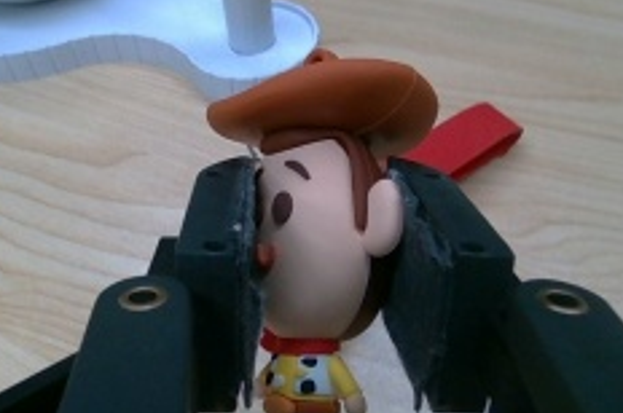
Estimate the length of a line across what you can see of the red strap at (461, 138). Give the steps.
Real span ≈ 2.0 cm
Edge pixels: (448, 118), (478, 165)
Span in pixels = √((478 − 448)² + (165 − 118)²) = 56 px
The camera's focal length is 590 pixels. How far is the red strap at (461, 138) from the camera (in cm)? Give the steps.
Depth = focal length × real span / span in pixels = 590 × 2.0 / 56 = 21.1 cm
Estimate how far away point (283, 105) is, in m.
0.09
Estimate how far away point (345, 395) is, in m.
0.08
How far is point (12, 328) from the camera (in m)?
0.19
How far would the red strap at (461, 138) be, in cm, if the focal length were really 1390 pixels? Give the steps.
Depth = focal length × real span / span in pixels = 1390 × 2.0 / 56 = 49.6 cm
